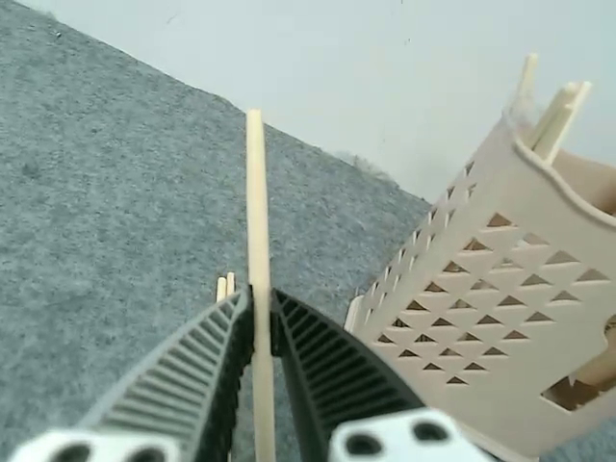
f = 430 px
Relative to the camera, point 308,133 sits at a depth of 43 centimetres.
Relative to the camera, the chopstick at 255,192 sits at a depth of 16 centimetres.
Relative to the camera, point 180,279 sits at a depth of 26 centimetres.
Relative to the camera, point 141,134 sits at a depth of 34 centimetres.
Relative to the camera, point 556,418 sits at a depth of 23 centimetres.
Relative to the camera, point 283,241 sits at a depth of 32 centimetres.
Of the pair point 116,135 and point 438,378, the one farther out is point 116,135.
In the real scene, point 556,418 and the chopstick at 255,192 are separated by 20 centimetres, point to point.
